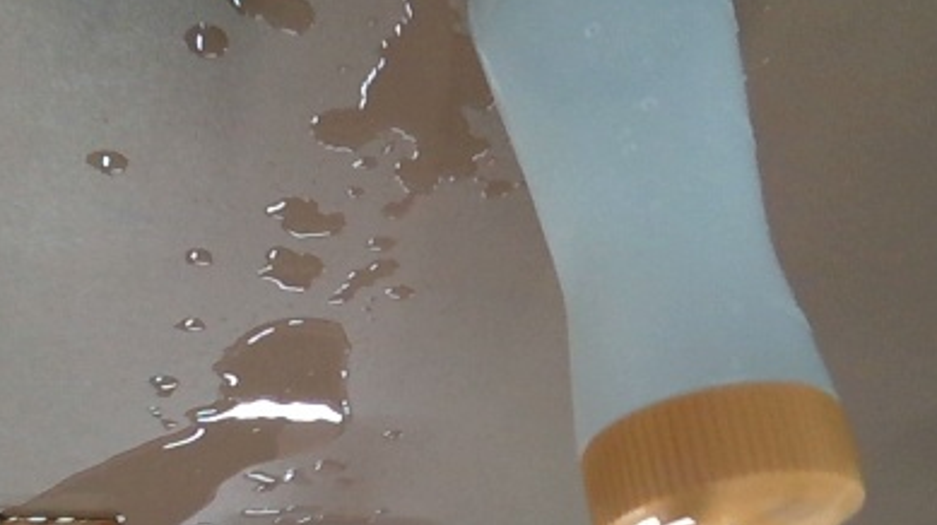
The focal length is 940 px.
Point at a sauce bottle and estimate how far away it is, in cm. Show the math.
Pixel: (658, 251)
Endpoints: (569, 342), (791, 289)
Apparent span = √((791 - 569)² + (342 - 289)²) = 228 px
True span ≈ 4.7 cm
Distance from the camera = focal length × true span / apparent span = 940 × 4.7 / 228 = 19.4 cm
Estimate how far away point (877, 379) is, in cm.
50.4
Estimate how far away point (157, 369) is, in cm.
40.6
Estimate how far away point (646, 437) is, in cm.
17.2
